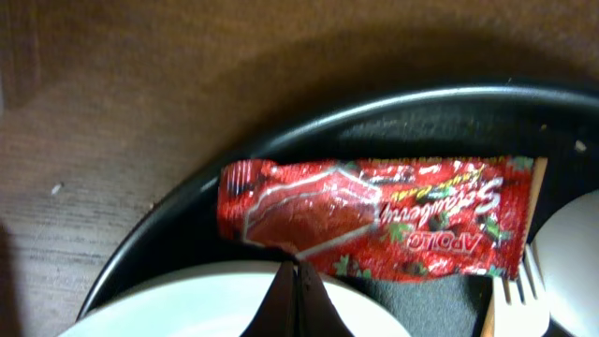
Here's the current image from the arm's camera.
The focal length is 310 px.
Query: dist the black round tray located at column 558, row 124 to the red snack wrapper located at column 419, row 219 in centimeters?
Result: 7.1
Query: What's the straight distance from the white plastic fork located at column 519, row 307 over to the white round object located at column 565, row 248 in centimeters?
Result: 3.4
